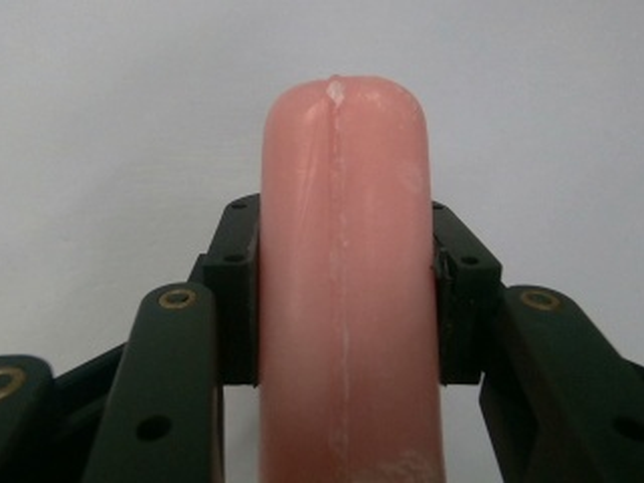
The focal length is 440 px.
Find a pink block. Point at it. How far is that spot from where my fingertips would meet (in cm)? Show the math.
Where the fingertips would meet: at (325, 222), depth ≈ 10.8 cm
Pink block: at (349, 365), depth ≈ 7.6 cm
Forward = object depth - fingertip depth = 7.6 - 10.8 = -3.2 cm
Right of the fingertips ≈ 0.3 cm
Down from the fingertips ≈ 2.6 cm
Distance = √(forward² + right² + down²) = √((-3.2)² + 0.3² + 2.6²) = 4.1 cm
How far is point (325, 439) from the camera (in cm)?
7.5
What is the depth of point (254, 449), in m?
0.135
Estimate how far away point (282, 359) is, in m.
0.080
